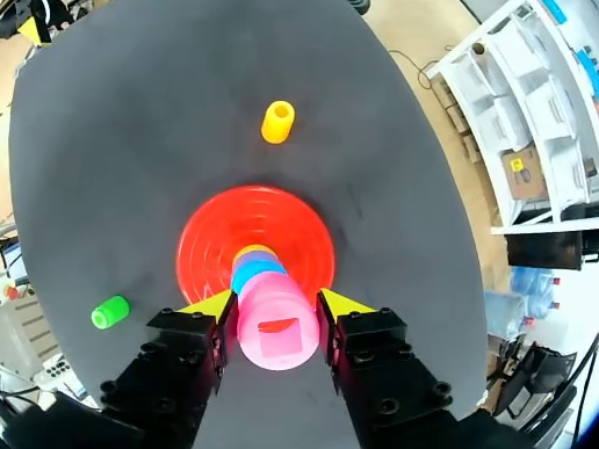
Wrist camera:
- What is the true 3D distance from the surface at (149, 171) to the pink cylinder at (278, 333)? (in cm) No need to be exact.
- roughly 25 centimetres
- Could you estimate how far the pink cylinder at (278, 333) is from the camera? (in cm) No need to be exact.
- Approximately 9 centimetres.
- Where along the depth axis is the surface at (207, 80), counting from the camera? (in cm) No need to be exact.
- 26 centimetres, roughly.
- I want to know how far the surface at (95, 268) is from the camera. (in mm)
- The depth is 225 millimetres.
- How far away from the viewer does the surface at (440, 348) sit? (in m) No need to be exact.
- Somewhere near 0.31 metres.
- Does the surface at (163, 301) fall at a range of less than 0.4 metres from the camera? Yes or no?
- yes
